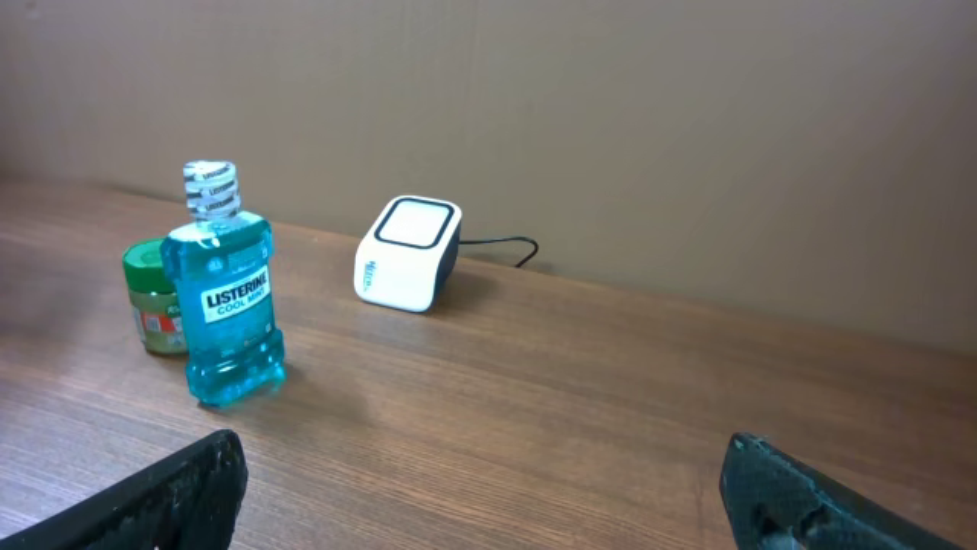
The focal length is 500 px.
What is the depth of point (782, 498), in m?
0.076
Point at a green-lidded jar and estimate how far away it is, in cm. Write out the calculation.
Position in the image: (154, 303)
Edge pixels: (139, 244), (167, 353)
Size in the image = √((167 − 139)² + (353 − 244)²) = 113 px
Real size ≈ 9.3 cm
Depth = focal length × real size ÷ size in the image = 500 × 9.3 ÷ 113 = 41.2 cm
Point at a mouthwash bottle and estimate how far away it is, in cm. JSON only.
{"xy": [219, 251], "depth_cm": 32.5}
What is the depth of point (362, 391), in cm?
39.9
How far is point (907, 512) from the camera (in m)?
0.337
